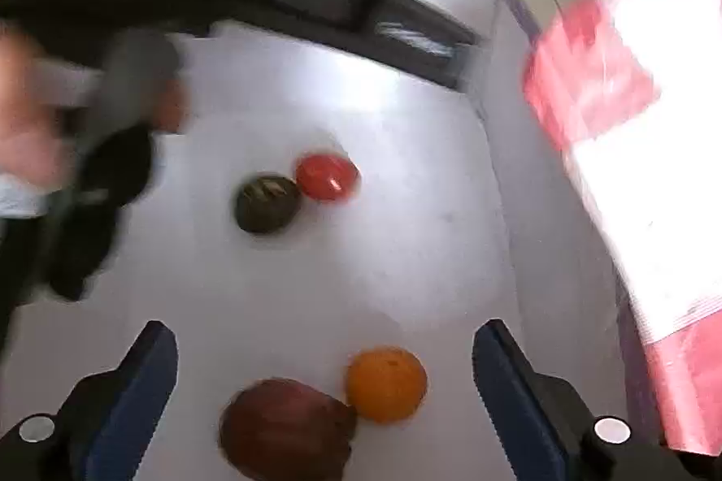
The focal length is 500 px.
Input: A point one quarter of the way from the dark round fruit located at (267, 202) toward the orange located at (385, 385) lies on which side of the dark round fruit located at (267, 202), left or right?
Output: Right.
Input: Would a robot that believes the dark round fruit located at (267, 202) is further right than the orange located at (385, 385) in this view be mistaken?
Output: Yes.
